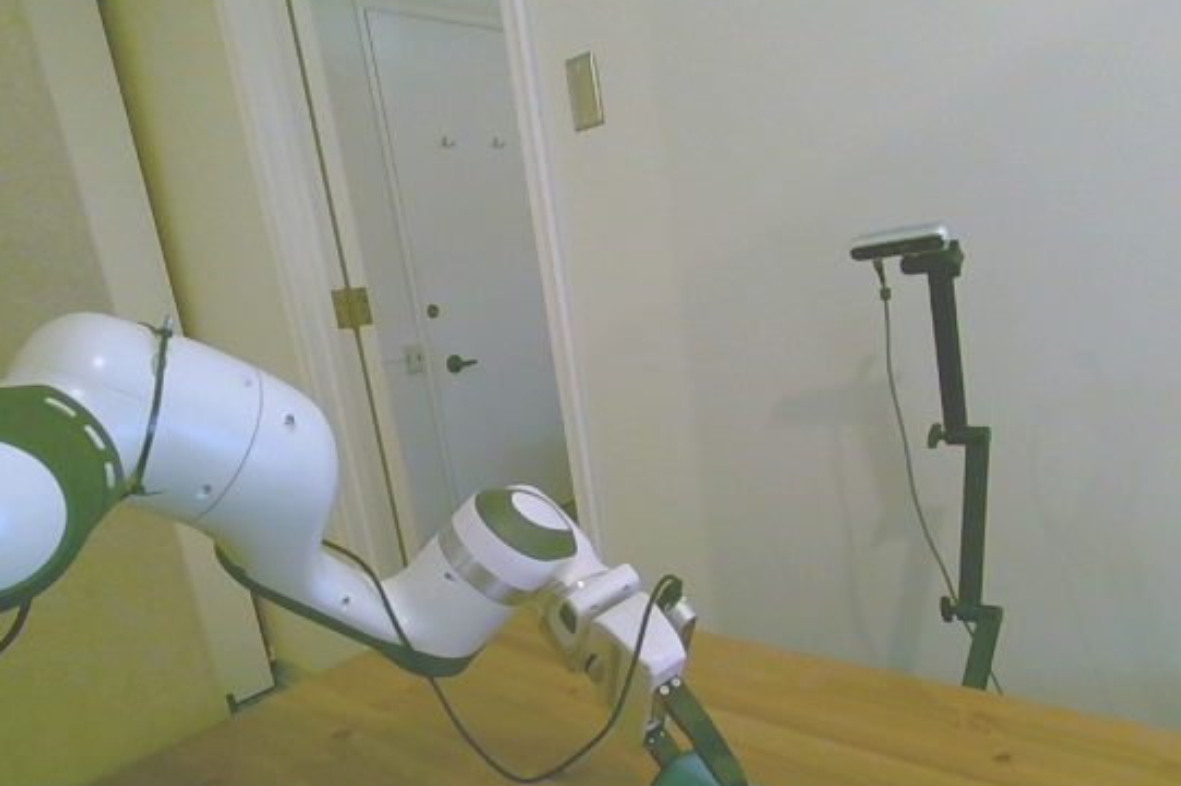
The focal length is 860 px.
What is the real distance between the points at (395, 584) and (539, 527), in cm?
13.7
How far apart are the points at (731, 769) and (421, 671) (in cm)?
26.7
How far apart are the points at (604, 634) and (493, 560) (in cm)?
10.9
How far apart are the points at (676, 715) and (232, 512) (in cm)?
35.5
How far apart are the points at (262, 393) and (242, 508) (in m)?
0.072
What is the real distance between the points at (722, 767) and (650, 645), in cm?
10.8
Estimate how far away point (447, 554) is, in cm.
70.4
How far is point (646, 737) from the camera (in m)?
0.774
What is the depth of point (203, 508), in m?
0.525
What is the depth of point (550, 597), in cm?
75.7
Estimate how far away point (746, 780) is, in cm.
65.7
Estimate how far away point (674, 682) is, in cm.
68.2
